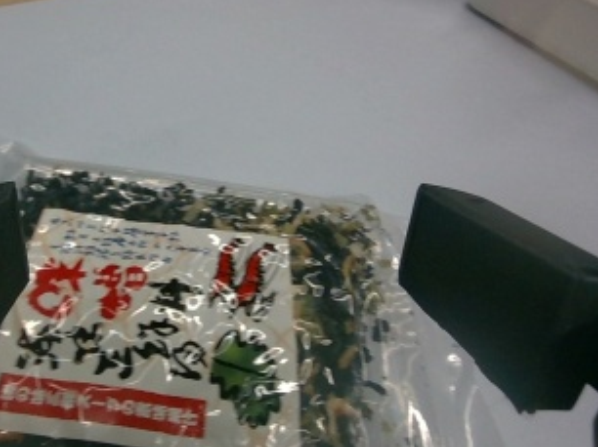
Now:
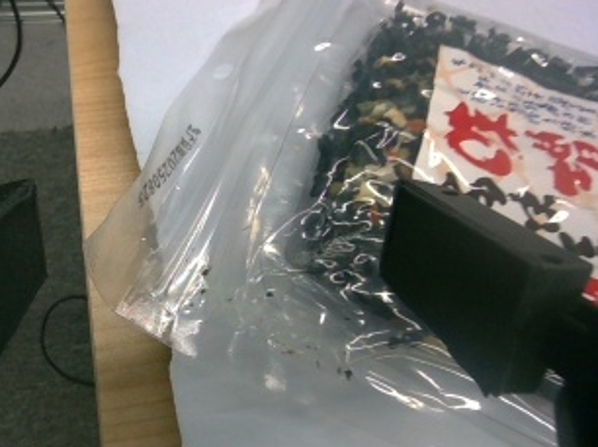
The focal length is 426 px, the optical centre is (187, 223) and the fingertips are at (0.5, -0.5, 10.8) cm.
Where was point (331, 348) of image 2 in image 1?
out of view
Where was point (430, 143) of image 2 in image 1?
[13, 307]
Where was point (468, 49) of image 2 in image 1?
[65, 206]
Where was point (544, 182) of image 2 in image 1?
[94, 313]
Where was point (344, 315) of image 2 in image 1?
out of view
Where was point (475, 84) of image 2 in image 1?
[64, 238]
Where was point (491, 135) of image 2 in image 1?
[64, 283]
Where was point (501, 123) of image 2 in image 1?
[76, 269]
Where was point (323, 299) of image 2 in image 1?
out of view
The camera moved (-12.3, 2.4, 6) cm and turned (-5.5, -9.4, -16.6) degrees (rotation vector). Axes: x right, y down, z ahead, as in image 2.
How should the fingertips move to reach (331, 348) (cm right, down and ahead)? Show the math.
In image 1: out of view, so can't triangulate
Depth ≈ 11.5 cm
Right of the camera = (x - centre x) * depth / focal length = (331 - 187) * 11.5 / 426 = 3.9 cm
Down from the camera = (y - centre y) * depth / focal length = (348 - 223) * 11.5 / 426 = 3.4 cm
Offset = (right, down, depth) - fingertips = (3.9, 3.4, 11.5) - (0.5, -0.5, 10.8) = (3.4, 3.9, 0.7) cm
Would closing now pinch that exact spot? no
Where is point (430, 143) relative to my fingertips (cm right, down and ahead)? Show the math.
In image 1: (13, 307)
Lens distortion: small
With the camera's turn undone = (13, 307) rotated by (5.5, 9.4, 16.6) degrees = (81, 222)
Parallax in x = 81 - 430 = -349 px
Pixels from centre = 81 - 187 = -106 px
Depth = (focal length * move right - pixels from centre * move ahead) / parallax = (426 * (-12.3) - (-106) * 6) / (-349) = (-5239.8 - (-636)) / (-349) = -4603.8 / (-349) = 13.2 cm
Right of the camera = (x - centre x) * depth / focal length = (430 - 187) * 13.2 / 426 = 7.5 cm
Down from the camera = (y - centre y) * depth / focal length = (143 - 223) * 13.2 / 426 = -2.5 cm
Offset = (right, down, depth) - fingertips = (7.5, -2.5, 13.2) - (0.5, -0.5, 10.8) = (7.0, -2.0, 2.4) cm
Would closing now pinch that exact spot? no
